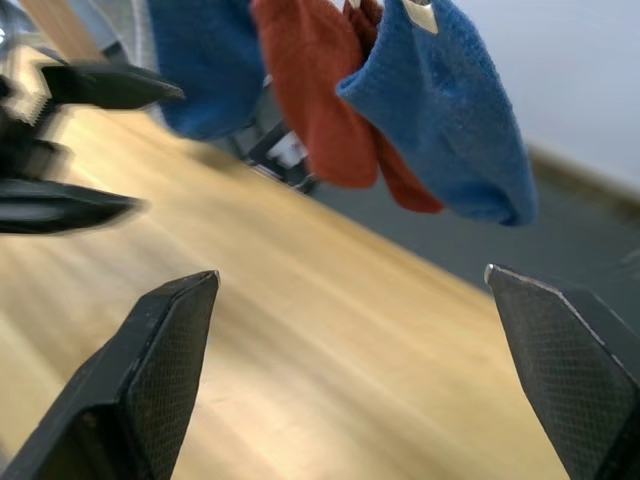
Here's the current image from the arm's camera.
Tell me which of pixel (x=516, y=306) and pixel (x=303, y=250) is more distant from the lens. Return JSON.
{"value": "pixel (x=303, y=250)"}

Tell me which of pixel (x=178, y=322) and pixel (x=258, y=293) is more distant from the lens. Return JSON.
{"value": "pixel (x=258, y=293)"}

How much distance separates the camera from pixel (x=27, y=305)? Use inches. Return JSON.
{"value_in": 12.9}

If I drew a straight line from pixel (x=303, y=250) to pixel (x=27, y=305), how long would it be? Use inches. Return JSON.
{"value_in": 9.5}

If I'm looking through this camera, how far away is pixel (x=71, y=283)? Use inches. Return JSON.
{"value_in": 13.2}

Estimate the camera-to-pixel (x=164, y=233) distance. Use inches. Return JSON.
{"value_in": 13.7}

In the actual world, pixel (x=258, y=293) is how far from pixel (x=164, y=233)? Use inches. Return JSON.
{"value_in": 4.3}

